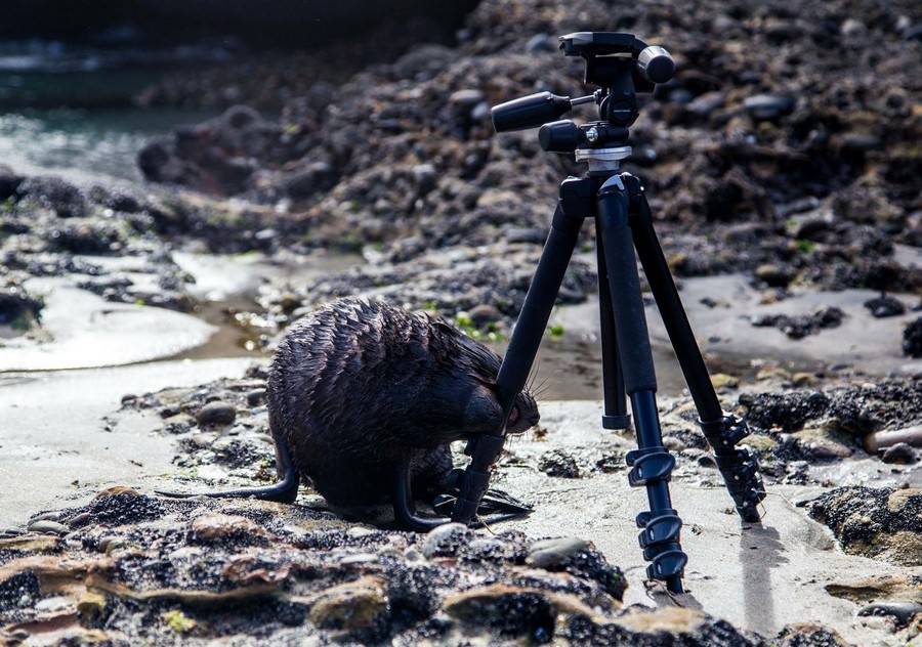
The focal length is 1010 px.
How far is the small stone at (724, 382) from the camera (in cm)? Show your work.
Edge pixels: (711, 381), (739, 379)
Actual size ≈ 17.8 cm
Size in the image = √((739 − 711)² + (381 − 379)²) = 28 px
Depth = focal length × actual size ÷ size in the image = 1010 × 17.8 ÷ 28 = 642.1 cm
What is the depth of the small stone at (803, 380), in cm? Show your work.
Edge pixels: (790, 380), (818, 380)
Actual size ≈ 17.9 cm
Size in the image = 818 − 790 = 28 px
Depth = focal length × actual size ÷ size in the image = 1010 × 17.9 ÷ 28 = 645.7 cm
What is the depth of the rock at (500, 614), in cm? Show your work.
Edge pixels: (446, 598), (555, 624)
Actual size ≈ 31.6 cm
Size in the image = √((555 − 446)² + (624 − 598)²) = 112 px
Depth = focal length × actual size ÷ size in the image = 1010 × 31.6 ÷ 112 = 285.0 cm
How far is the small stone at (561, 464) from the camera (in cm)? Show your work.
Edge pixels: (537, 466), (579, 469)
Actual size ≈ 21.6 cm
Size in the image = √((579 − 537)² + (469 − 466)²) = 42 px
Depth = focal length × actual size ÷ size in the image = 1010 × 21.6 ÷ 42 = 519.4 cm
